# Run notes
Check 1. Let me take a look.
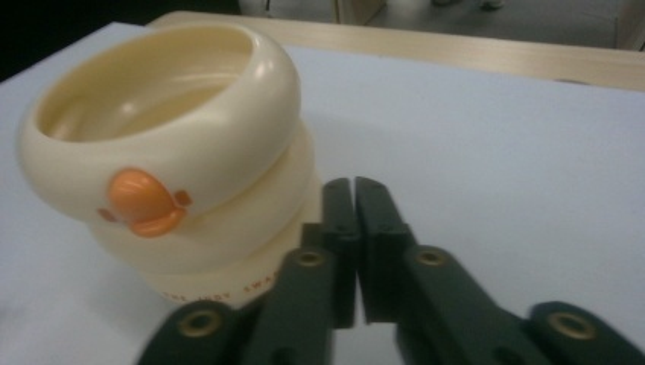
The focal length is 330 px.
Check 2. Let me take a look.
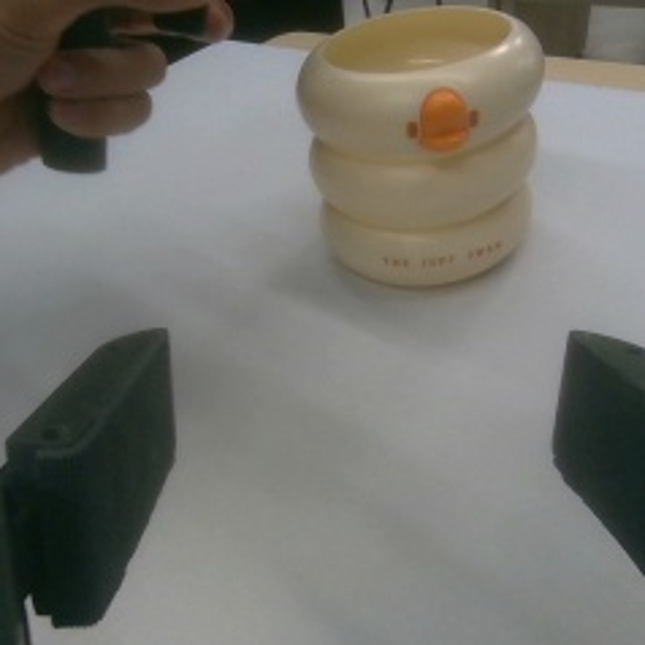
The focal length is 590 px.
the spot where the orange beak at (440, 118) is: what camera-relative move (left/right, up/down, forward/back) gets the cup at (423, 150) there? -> 4 millimetres right; 9 millimetres up; 11 millimetres back
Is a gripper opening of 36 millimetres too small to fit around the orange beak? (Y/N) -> N
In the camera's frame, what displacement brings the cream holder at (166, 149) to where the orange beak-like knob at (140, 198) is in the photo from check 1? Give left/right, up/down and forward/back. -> 6 millimetres left; 14 millimetres down; 2 millimetres back
